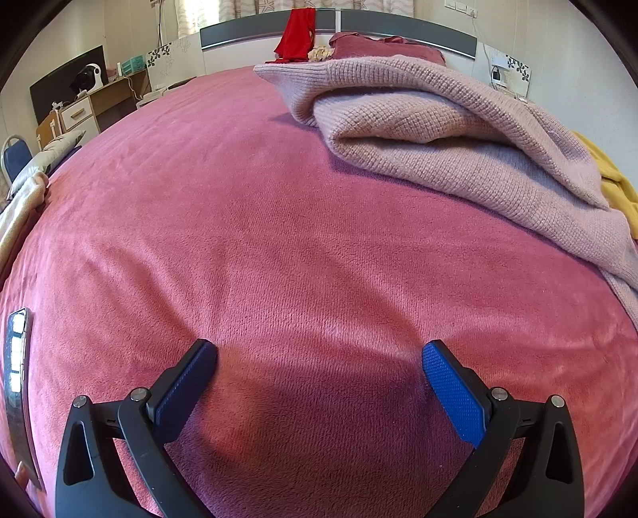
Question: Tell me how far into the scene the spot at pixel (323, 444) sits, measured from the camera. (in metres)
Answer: ~0.073m

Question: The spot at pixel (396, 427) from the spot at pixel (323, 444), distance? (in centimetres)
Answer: ~2.8cm

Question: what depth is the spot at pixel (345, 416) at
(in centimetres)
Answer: ~7.9cm

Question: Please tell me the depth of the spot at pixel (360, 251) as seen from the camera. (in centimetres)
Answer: ~12.6cm

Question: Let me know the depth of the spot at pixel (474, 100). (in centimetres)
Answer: ~10.5cm

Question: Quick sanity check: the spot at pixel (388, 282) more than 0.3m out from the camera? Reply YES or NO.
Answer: NO

